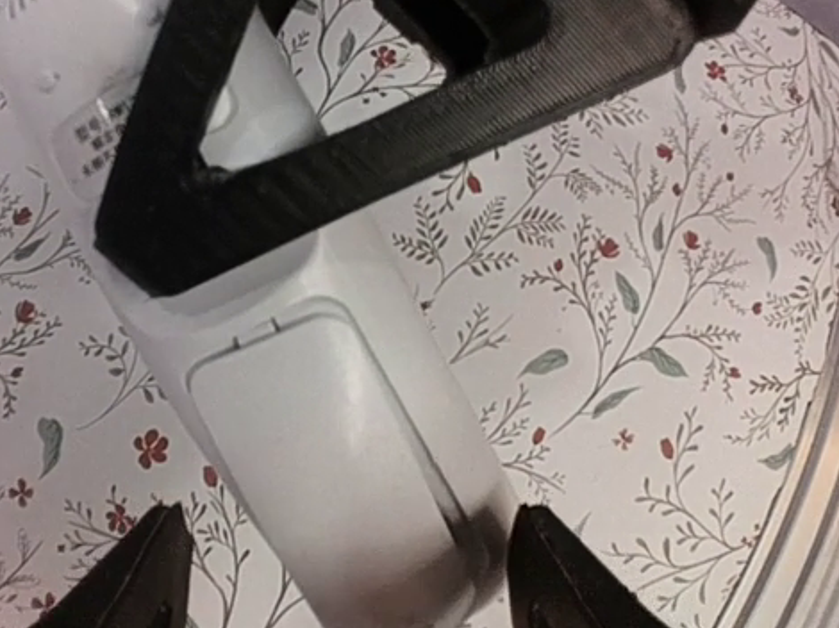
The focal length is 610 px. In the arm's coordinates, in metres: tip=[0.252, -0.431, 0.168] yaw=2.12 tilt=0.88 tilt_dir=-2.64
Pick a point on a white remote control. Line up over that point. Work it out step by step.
White remote control: at (318, 432)
Going straight down, the gripper lands at: (350, 541)
Error right in the image ≈ -0.006 m
Error up in the image ≈ 0.018 m
Image right, in the arm's axes = (cos(yaw), sin(yaw)) = (cos(2.12), sin(2.12)) = (-0.522, 0.853)
Image up, in the arm's axes = (-sin(yaw), cos(yaw)) = (-0.853, -0.522)
Move = error right × image right + error up × image up = -0.006 × (-0.522, 0.853) + 0.018 × (-0.853, -0.522) = (-0.012, -0.015) m
Goal = tip + move = (0.252, -0.431) + (-0.012, -0.015) = (0.240, -0.446) m
Length of the move = √((-0.012)² + (-0.015)²) = 0.019 m
Lined up already (within 0.02 m)? 0.019 < 0.02, so yes
